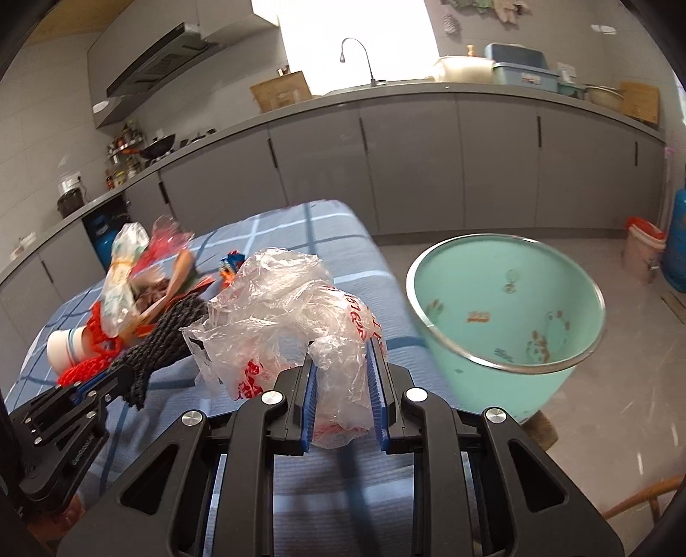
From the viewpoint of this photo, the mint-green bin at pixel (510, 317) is 0.33 meters away.
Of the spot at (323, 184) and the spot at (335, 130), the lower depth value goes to the spot at (335, 130).
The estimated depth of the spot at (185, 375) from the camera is 0.20 meters.
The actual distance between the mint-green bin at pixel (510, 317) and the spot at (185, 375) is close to 0.42 meters.
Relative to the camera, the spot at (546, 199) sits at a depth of 0.97 meters.
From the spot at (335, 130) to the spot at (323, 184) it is 0.26 meters.
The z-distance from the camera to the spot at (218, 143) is 1.13 meters.
